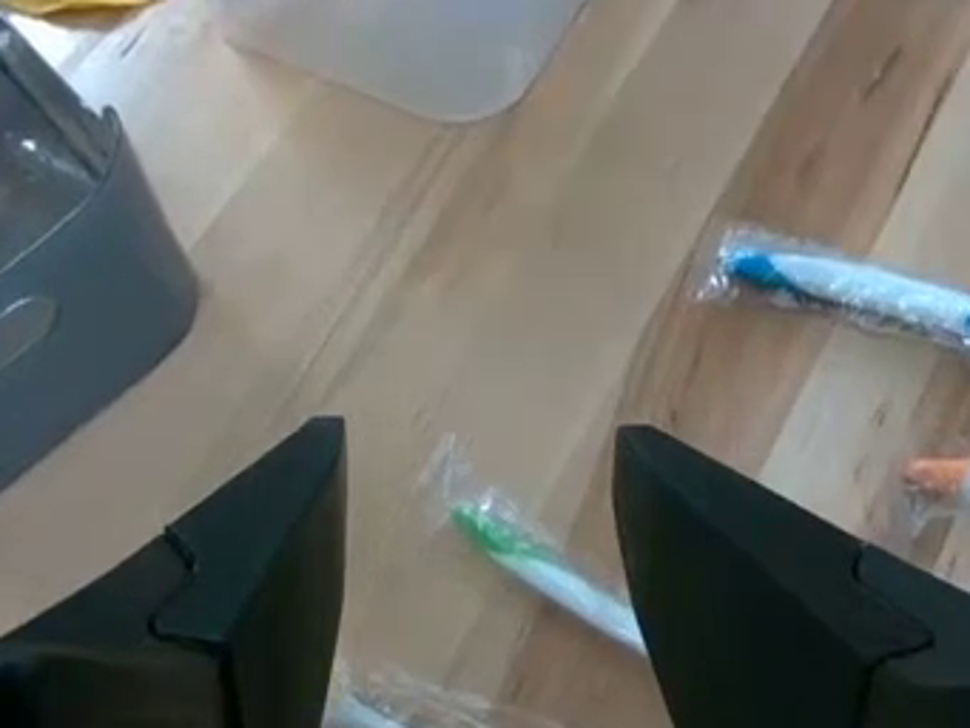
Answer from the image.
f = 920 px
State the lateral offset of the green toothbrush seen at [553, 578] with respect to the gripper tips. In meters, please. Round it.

Right 0.03 meters

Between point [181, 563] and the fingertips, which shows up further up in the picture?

The fingertips

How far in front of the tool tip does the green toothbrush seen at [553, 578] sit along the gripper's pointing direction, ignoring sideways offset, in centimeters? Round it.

10 centimeters

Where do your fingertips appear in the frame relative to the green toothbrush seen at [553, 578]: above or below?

Above

